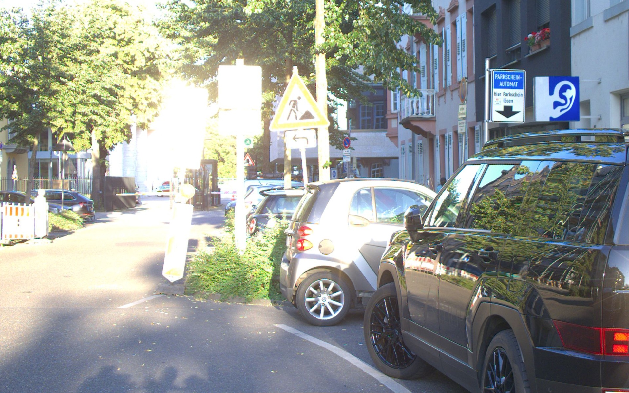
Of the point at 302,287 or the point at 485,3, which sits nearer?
the point at 302,287

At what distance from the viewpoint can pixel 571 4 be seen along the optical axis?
22.0m

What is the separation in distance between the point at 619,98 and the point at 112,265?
9854mm

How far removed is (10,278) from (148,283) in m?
2.43

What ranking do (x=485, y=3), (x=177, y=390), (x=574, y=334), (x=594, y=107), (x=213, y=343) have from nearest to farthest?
(x=574, y=334)
(x=177, y=390)
(x=213, y=343)
(x=594, y=107)
(x=485, y=3)

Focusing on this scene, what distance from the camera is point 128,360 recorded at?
9.40 m

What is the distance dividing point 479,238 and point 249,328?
5.41 metres

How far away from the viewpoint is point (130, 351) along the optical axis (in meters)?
9.92

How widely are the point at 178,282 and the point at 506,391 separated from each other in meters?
12.4

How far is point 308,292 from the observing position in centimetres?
1178

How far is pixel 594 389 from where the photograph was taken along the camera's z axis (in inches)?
192

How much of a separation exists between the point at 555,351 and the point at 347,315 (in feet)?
21.9

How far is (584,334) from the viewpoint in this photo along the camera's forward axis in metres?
4.92

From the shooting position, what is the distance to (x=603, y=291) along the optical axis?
4.79m

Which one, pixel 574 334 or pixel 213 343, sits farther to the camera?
pixel 213 343

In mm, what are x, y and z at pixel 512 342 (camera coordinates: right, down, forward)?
(1013, 753, 5683)

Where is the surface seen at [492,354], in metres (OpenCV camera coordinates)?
(0.97, 0.87, 6.03)

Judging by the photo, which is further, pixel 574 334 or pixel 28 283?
pixel 28 283

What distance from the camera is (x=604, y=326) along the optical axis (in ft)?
15.5

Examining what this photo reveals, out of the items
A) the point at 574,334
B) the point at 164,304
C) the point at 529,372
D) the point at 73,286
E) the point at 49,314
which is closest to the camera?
the point at 574,334

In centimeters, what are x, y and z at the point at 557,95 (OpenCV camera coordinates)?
(439, -173, 2012)

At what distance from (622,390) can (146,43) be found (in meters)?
64.3

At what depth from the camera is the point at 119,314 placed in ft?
42.4
